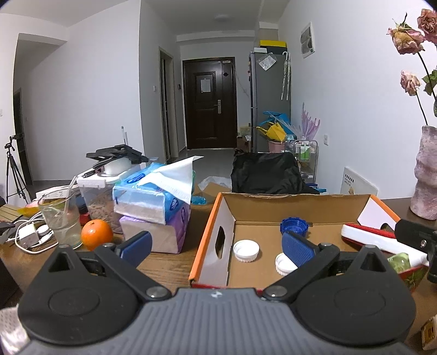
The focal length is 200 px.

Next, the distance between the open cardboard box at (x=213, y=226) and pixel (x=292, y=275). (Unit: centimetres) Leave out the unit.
22.1

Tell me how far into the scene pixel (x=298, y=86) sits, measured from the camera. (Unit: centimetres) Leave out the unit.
217.9

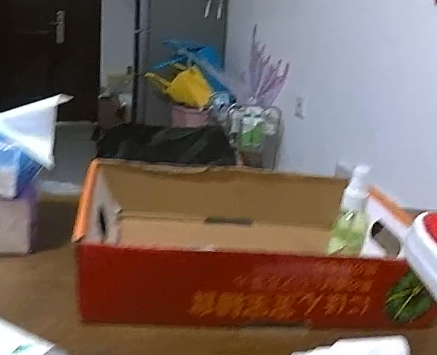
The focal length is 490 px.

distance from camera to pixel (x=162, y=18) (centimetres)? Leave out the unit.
292.5

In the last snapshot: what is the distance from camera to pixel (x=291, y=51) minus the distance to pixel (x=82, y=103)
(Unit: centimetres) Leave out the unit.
-253.1

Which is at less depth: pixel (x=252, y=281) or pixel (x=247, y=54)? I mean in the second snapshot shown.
pixel (x=252, y=281)

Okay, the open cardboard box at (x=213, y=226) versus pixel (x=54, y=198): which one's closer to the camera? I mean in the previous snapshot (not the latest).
open cardboard box at (x=213, y=226)

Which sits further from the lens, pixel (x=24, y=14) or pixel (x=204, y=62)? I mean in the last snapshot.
pixel (x=24, y=14)

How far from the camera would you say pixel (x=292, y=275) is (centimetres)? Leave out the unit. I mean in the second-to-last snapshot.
6.8

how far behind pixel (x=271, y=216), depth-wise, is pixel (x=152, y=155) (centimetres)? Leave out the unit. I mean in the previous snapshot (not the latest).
241.2

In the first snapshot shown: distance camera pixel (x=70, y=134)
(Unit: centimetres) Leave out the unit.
242.6

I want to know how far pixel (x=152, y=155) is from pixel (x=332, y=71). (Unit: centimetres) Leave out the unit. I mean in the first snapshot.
246.4

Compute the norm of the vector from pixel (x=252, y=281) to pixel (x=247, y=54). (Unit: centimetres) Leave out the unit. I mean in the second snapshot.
243.6

